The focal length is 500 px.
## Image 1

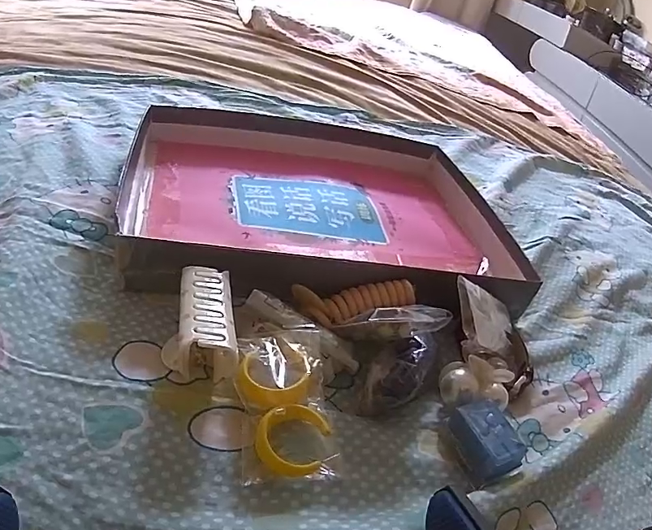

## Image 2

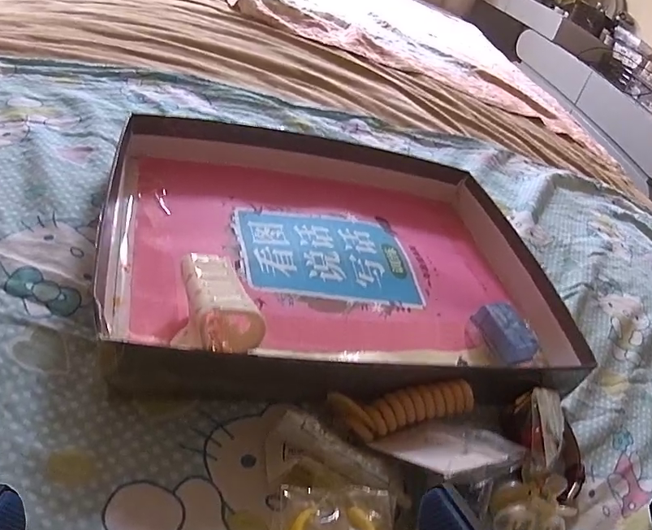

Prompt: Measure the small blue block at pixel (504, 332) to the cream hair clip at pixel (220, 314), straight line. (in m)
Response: The actual distance between the small blue block at pixel (504, 332) and the cream hair clip at pixel (220, 314) is close to 0.189 meters.

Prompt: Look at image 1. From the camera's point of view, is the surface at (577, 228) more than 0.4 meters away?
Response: yep

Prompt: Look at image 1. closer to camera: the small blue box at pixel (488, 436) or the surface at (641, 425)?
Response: Depth-wise, of the small blue box at pixel (488, 436) and the surface at (641, 425), the nearer is the small blue box at pixel (488, 436).

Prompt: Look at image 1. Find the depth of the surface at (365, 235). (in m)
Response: The depth of the surface at (365, 235) is 0.405 meters.

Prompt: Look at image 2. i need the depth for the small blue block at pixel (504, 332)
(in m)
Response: The z-distance from the camera to the small blue block at pixel (504, 332) is 0.303 meters.

